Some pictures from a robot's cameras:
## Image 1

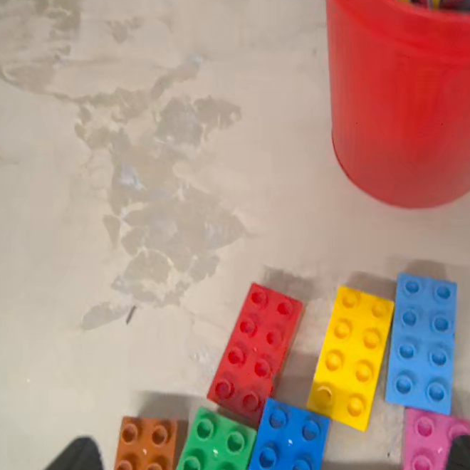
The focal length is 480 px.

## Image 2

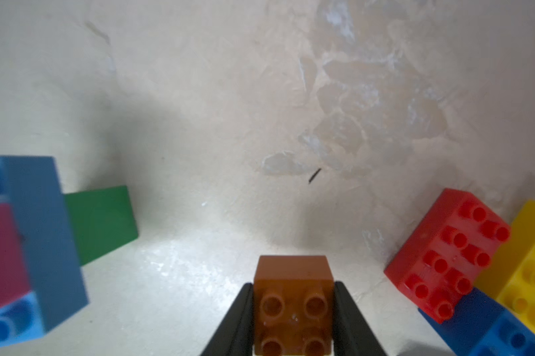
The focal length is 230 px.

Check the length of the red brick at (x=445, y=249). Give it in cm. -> Around 6.2 cm
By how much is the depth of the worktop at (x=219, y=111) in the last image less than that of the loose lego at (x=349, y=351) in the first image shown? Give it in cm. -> 12.4 cm
